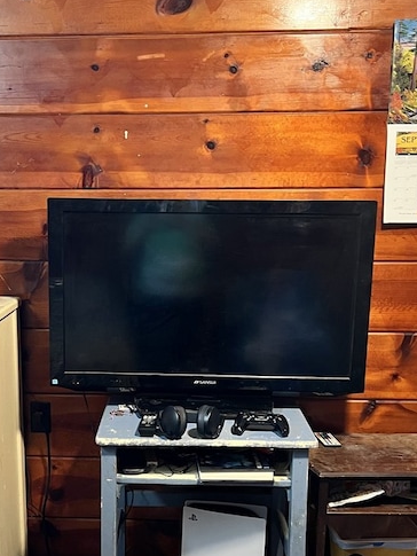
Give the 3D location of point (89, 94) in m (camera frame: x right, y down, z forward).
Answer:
(-0.37, -0.57, 2.30)

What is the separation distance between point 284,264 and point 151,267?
0.39 m

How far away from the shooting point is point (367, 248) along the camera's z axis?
212cm

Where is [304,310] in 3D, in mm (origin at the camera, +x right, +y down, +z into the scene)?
(279, 97, 2148)

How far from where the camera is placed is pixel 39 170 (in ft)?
7.60

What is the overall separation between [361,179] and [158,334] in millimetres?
804

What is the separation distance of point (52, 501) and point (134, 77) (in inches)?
56.8

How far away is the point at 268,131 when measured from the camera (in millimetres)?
2316

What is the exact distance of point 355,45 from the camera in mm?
2294

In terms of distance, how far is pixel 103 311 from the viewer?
84.0 inches

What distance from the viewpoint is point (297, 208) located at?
2108 millimetres

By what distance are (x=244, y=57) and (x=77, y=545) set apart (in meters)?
1.72

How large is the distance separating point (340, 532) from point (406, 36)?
5.00 feet

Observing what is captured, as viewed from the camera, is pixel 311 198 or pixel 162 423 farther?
pixel 311 198

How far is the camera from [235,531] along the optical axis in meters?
2.12

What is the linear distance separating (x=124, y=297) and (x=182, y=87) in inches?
27.1

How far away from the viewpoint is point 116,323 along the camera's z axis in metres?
2.14

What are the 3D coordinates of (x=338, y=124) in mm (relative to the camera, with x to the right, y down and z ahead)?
(396, -468, 2316)

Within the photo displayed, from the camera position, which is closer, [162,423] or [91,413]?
[162,423]

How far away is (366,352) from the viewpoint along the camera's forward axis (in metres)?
2.18

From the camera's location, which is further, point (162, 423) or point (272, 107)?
point (272, 107)
